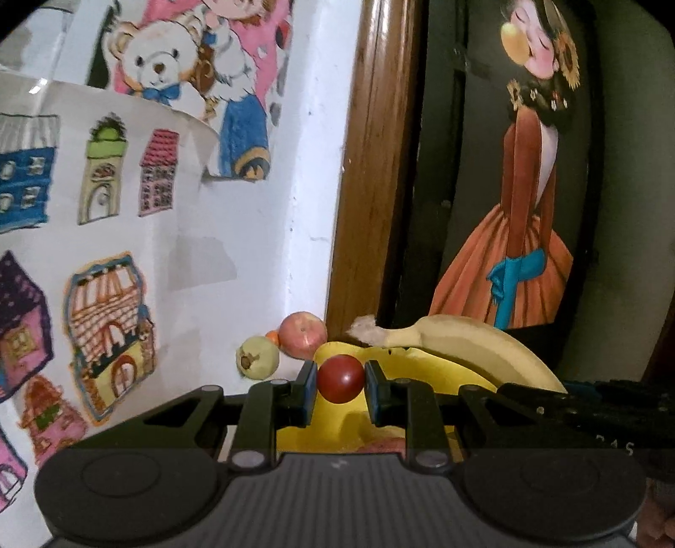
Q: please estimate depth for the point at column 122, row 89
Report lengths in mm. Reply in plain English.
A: It's roughly 127 mm from the lens.
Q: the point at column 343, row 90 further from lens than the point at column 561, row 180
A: nope
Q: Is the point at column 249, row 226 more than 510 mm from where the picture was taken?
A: nope
